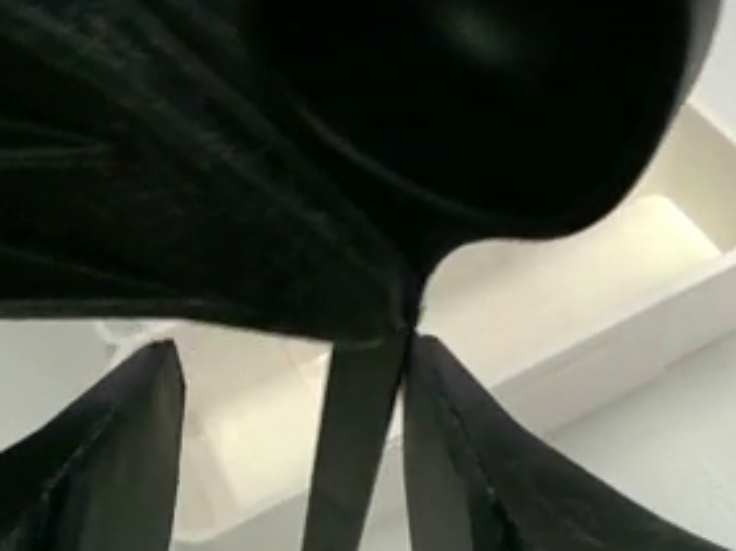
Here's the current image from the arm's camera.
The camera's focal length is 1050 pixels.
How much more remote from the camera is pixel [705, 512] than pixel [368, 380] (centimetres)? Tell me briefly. The difference in camera distance, pixel [705, 512] minus pixel [368, 380], is 24.1 cm.
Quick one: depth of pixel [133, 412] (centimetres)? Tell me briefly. The z-distance from the camera to pixel [133, 412] is 11.3 cm.
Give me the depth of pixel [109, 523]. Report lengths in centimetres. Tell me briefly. Pixel [109, 523] sits 9.8 cm from the camera.
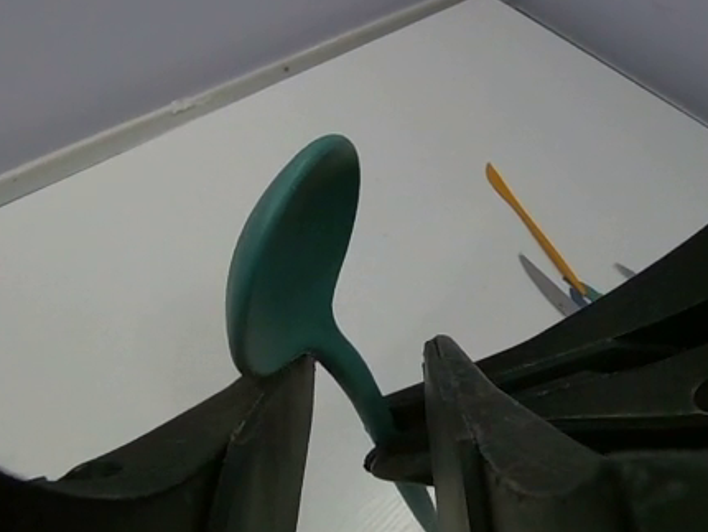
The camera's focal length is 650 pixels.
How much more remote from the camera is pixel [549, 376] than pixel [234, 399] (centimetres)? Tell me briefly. The difference in camera distance, pixel [549, 376] minus pixel [234, 399], is 4.0 cm.
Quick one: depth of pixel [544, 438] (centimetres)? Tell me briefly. The z-distance from the camera to pixel [544, 438] is 8.2 cm.
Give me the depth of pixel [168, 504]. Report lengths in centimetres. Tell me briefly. Pixel [168, 504] sits 6.2 cm from the camera.
